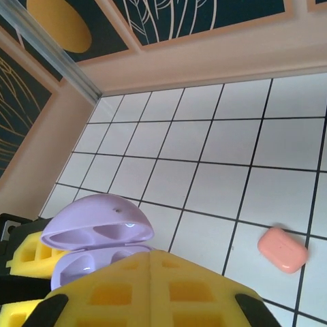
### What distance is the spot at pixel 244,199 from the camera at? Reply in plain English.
Roughly 45.1 centimetres.

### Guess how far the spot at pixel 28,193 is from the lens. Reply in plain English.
The spot at pixel 28,193 sits about 72.4 centimetres away.

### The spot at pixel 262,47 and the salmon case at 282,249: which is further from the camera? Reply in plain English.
My answer is the spot at pixel 262,47.

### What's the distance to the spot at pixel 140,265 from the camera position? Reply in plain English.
The spot at pixel 140,265 sits about 7.8 centimetres away.

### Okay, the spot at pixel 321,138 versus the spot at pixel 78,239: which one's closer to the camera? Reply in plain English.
Pretty sure it's the spot at pixel 78,239.

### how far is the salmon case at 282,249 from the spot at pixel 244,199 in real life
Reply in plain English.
Straight line: 10.2 centimetres.

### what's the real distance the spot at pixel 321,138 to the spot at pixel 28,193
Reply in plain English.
I get 69.8 centimetres.

